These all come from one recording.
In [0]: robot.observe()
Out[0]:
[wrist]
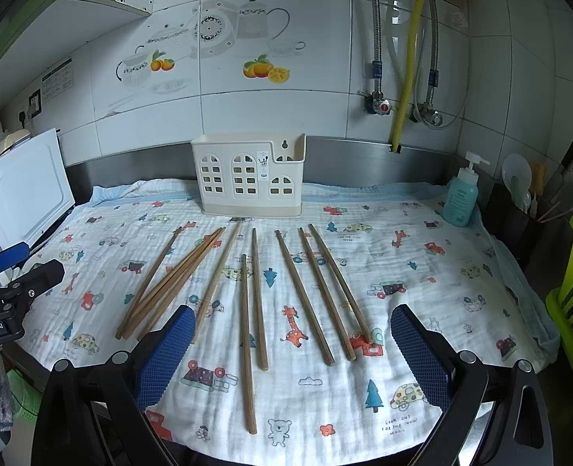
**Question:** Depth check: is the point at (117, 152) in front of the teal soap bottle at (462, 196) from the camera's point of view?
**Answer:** No.

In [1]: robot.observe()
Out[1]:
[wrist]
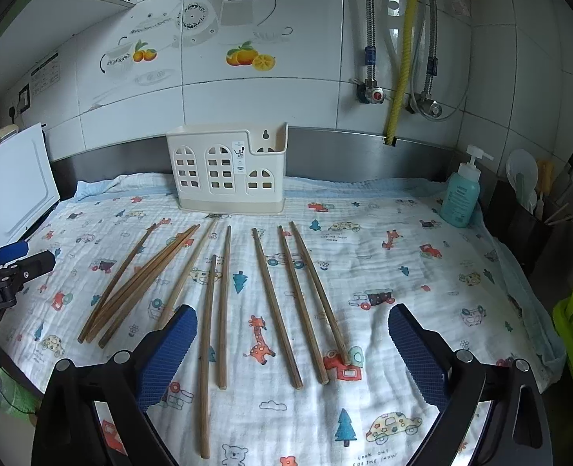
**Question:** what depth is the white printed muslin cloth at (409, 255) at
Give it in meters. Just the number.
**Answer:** 0.314

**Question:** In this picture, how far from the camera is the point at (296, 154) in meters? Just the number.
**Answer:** 0.485

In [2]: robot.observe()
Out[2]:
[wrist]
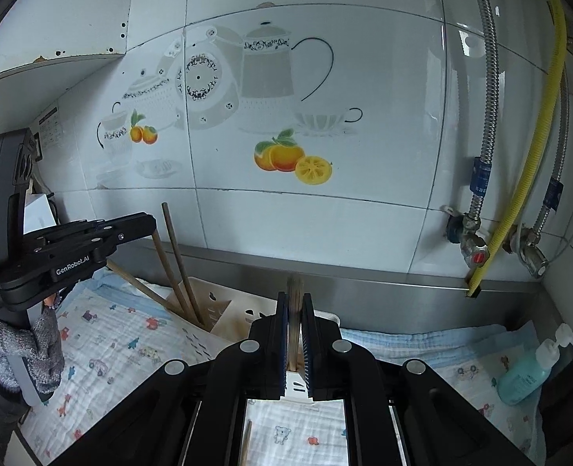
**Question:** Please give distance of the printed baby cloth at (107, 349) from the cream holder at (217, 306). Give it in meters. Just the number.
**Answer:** 0.266

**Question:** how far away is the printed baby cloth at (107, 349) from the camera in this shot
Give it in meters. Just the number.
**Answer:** 0.312

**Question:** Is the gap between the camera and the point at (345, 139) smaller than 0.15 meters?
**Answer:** No.

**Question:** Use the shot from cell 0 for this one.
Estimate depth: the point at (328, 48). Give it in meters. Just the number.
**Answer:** 0.399

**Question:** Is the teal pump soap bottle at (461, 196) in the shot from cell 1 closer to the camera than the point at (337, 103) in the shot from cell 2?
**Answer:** No.

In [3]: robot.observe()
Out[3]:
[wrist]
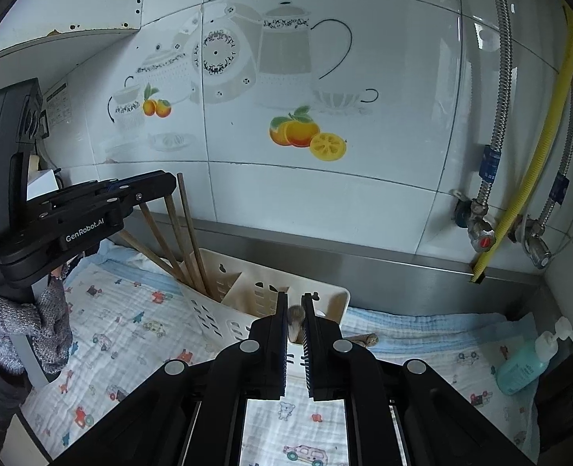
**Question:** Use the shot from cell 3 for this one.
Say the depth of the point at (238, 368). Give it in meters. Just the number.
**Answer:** 0.062

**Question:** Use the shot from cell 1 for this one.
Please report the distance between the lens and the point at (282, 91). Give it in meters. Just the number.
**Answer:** 0.431

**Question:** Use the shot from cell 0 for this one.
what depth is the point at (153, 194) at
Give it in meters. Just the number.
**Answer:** 0.515

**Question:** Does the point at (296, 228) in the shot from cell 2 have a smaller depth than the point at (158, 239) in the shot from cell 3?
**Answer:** No.

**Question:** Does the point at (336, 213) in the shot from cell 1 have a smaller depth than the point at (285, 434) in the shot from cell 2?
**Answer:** No.

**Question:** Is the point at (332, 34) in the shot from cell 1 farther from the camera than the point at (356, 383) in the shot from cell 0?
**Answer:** Yes.

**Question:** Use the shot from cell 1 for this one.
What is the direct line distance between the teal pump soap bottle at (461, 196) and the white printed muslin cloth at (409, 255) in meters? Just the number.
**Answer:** 0.184

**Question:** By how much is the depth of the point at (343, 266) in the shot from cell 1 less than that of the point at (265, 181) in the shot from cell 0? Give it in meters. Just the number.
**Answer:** 0.097

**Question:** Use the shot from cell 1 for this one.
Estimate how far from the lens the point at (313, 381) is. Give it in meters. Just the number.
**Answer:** 0.178

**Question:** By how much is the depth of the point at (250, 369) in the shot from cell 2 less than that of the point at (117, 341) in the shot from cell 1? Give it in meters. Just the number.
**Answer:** 0.125

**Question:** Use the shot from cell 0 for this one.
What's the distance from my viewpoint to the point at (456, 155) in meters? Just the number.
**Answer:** 0.503

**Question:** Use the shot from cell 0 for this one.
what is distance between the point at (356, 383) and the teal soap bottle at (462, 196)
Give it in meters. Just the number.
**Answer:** 0.417

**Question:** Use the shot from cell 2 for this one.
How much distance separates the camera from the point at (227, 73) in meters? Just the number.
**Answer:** 0.247

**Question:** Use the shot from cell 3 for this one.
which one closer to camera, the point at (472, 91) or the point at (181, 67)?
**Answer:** point at (472, 91)

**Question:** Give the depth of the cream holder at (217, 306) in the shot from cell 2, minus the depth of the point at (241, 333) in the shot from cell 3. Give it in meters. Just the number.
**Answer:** 0.042

